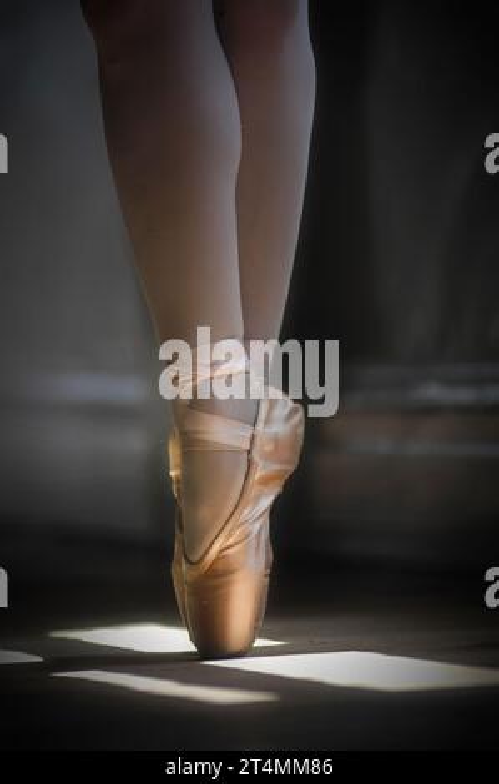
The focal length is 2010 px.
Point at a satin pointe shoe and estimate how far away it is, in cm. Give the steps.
Pixel: (242, 534)
Opposite edges: (212, 658), (259, 401)
Apparent span = √((259 - 212)² + (658 - 401)²) = 261 px
Physical span ≈ 20.5 cm
Depth = focal length · physical span / apparent span = 2010 · 20.5 / 261 = 157.9 cm
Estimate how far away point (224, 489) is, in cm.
156.9
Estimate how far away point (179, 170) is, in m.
1.573
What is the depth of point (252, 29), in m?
1.688
